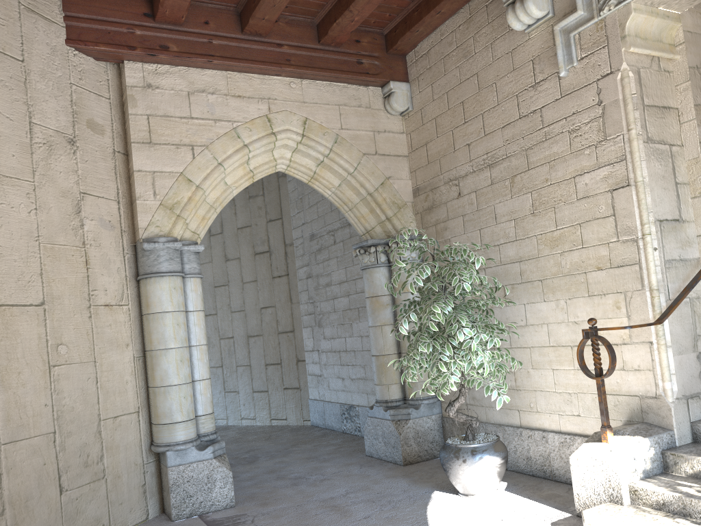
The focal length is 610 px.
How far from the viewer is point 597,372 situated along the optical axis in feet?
9.83

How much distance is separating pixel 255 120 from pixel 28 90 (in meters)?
1.46

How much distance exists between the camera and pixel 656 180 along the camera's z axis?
3123 mm

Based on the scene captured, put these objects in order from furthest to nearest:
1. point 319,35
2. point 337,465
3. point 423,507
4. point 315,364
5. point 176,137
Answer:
point 315,364 > point 337,465 > point 319,35 > point 176,137 > point 423,507

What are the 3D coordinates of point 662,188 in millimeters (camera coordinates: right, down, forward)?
(1614, -534, 3139)

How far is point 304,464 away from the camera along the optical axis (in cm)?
495

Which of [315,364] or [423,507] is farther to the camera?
[315,364]

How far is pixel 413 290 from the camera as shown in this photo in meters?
3.39

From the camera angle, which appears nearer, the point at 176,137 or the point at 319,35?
the point at 176,137

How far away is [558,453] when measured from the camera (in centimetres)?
365

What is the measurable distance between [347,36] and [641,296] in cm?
272

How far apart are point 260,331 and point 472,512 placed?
4.53m

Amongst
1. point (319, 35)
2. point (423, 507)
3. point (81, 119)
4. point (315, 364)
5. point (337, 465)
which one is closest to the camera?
point (423, 507)

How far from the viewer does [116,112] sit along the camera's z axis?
4.00m

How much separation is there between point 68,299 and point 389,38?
9.91ft

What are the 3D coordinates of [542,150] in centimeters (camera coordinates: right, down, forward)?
(115, -84, 363)

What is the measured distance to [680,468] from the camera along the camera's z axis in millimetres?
2857

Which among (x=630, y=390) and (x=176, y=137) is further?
(x=176, y=137)

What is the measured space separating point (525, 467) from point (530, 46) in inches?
103

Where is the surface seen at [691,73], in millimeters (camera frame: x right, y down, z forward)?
(1810, -1154, 3217)

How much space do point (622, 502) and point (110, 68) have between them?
3931mm

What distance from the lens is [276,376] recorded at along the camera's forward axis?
23.8ft

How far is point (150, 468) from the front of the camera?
3891 millimetres
